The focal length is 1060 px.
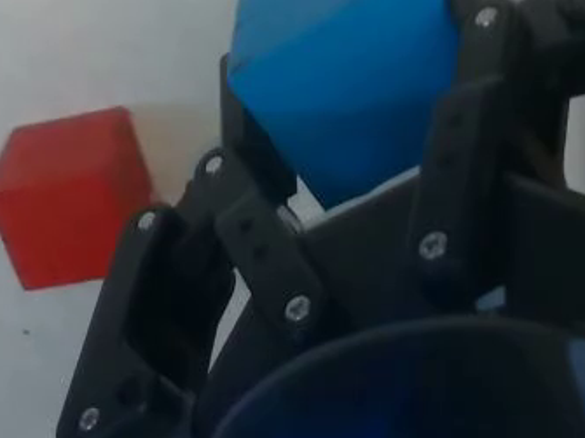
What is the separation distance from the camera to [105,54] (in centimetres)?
40.7

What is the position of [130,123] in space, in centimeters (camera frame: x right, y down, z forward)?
(-6.5, -3.8, 42.1)

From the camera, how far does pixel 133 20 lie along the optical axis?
39.8cm

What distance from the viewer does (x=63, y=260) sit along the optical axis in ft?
1.312

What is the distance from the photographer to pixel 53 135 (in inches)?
16.18

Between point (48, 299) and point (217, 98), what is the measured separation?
12.9 centimetres

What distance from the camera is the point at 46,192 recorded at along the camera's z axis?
0.382m

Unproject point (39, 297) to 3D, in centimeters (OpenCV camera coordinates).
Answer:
(-11.4, 3.5, 47.3)

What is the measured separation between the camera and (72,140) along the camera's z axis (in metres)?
0.403

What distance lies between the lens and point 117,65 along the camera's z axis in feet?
1.342

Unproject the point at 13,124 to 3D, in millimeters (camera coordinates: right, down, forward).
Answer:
(-113, -38, 424)

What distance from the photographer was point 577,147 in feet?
1.407

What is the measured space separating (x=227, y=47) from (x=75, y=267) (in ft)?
0.336

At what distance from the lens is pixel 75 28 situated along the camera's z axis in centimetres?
40.1
